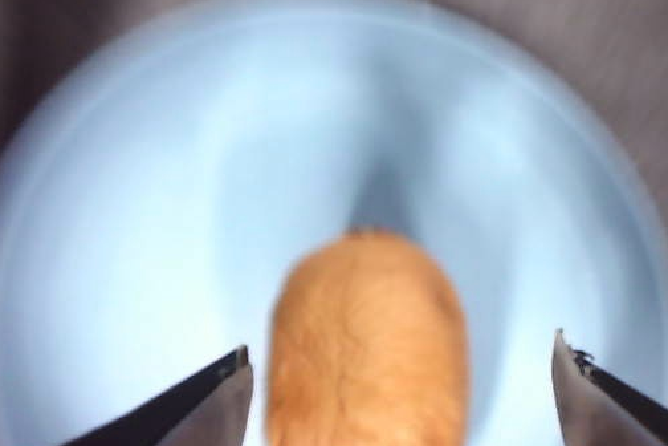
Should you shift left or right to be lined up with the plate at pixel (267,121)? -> Pretty sure it's left.
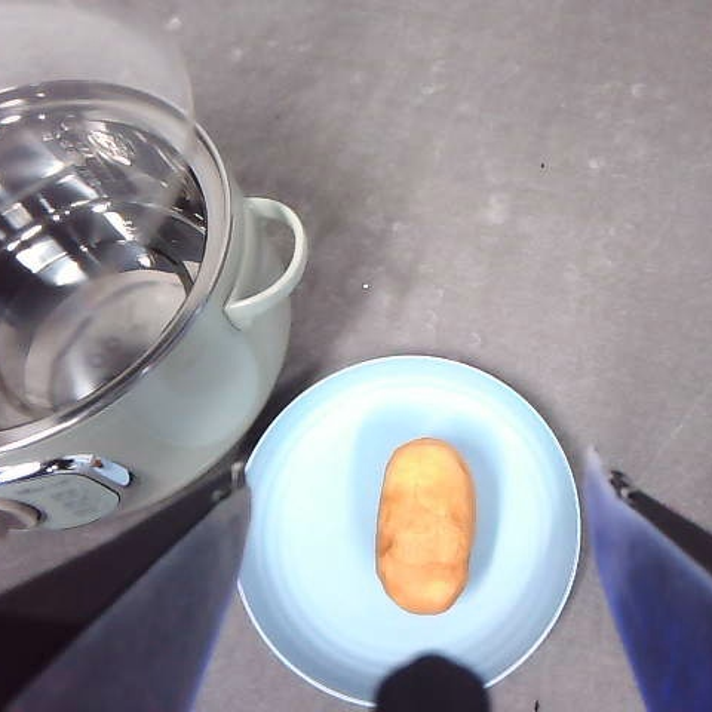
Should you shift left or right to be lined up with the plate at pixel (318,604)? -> Pretty sure it's left.
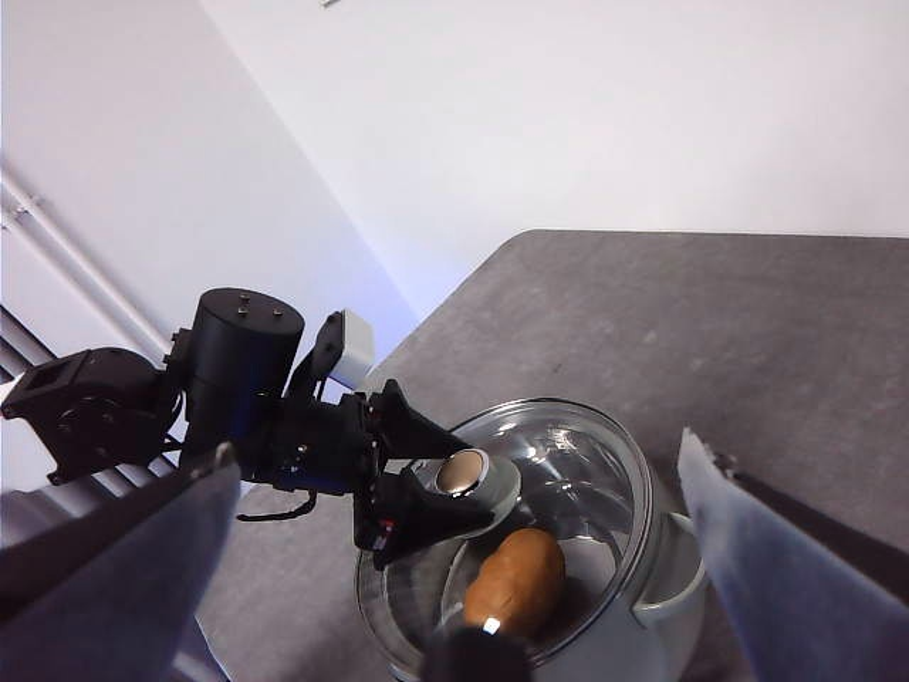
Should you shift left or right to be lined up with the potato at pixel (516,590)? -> Pretty sure it's right.
